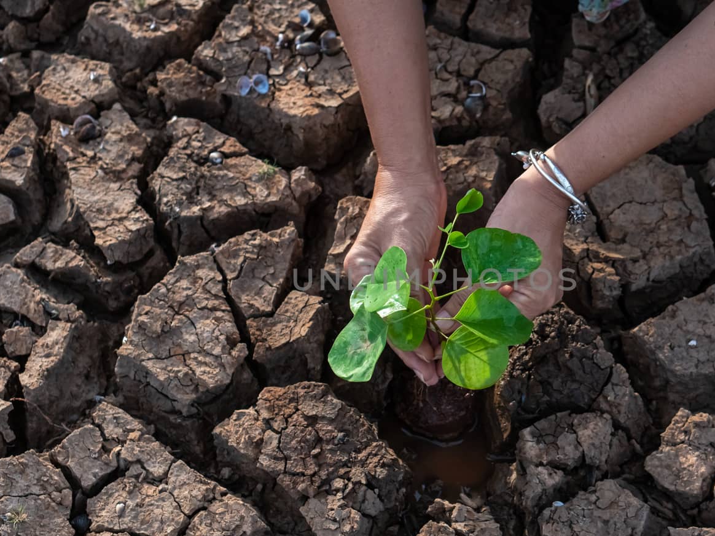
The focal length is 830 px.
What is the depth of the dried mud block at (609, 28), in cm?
245.3
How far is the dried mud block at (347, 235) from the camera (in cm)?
217.8
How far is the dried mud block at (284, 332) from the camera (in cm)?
204.7
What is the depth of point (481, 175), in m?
2.232
